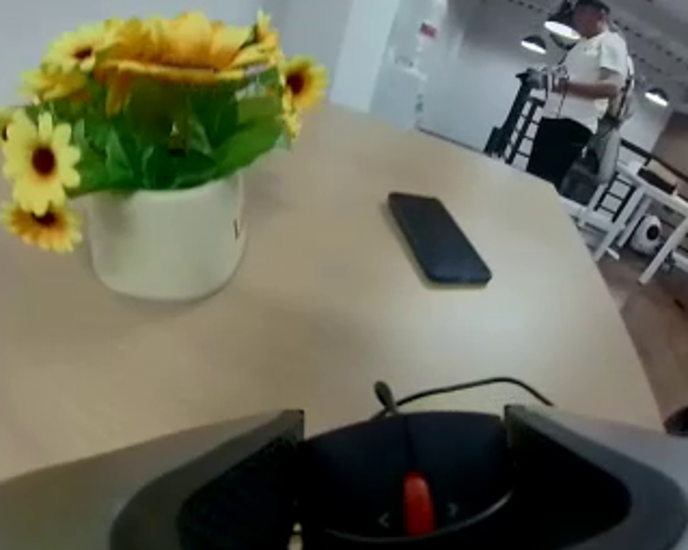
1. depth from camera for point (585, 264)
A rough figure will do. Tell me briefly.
From where the picture was taken, point (585, 264) is about 39 cm away.
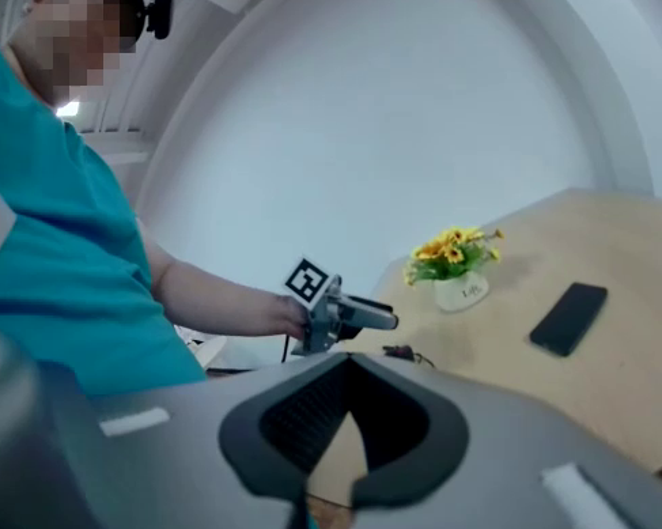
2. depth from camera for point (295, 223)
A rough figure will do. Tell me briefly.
From where the picture was taken, point (295, 223) is about 124 cm away.
